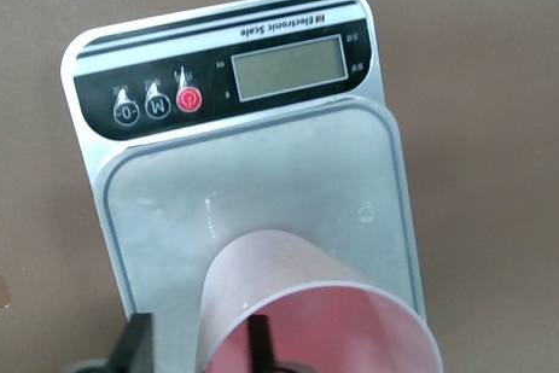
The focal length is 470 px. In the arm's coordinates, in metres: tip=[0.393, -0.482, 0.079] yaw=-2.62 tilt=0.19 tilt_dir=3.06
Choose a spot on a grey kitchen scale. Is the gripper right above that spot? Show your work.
Grey kitchen scale: at (226, 88)
Where the gripper would land: (198, 342)
Error right in the picture ≈ 0.023 m
Error up in the picture ≈ 0.086 m
Picture right, in the arm's axes = (cos(yaw), sin(yaw)) = (cos(-2.62), sin(-2.62)) = (-0.867, -0.498)
Picture up, in the arm's axes = (-sin(yaw), cos(yaw)) = (0.498, -0.867)
Move = error right × picture right + error up × picture up = 0.023 × (-0.867, -0.498) + 0.086 × (0.498, -0.867) = (0.023, -0.086) m
New position = tip + move = (0.393, -0.482) + (0.023, -0.086) = (0.416, -0.568) m
Distance to move = √(0.023² + (-0.086)²) = 0.089 m
Lined up (within 0.02 m)? 0.089 ≥ 0.02, so no
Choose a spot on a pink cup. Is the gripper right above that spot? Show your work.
Pink cup: at (265, 266)
Where the gripper would land: (198, 342)
Error right in the picture ≈ 0.025 m
Error up in the picture ≈ 0.024 m
Picture right, in the arm's axes = (cos(yaw), sin(yaw)) = (cos(-2.62), sin(-2.62)) = (-0.867, -0.498)
Picture up, in the arm's axes = (-sin(yaw), cos(yaw)) = (0.498, -0.867)
Move = error right × picture right + error up × picture up = 0.025 × (-0.867, -0.498) + 0.024 × (0.498, -0.867) = (-0.010, -0.033) m
New position = tip + move = (0.393, -0.482) + (-0.010, -0.033) = (0.383, -0.515) m
Distance to move = √((-0.010)² + (-0.033)²) = 0.034 m
Lined up (within 0.02 m)? 0.034 ≥ 0.02, so no
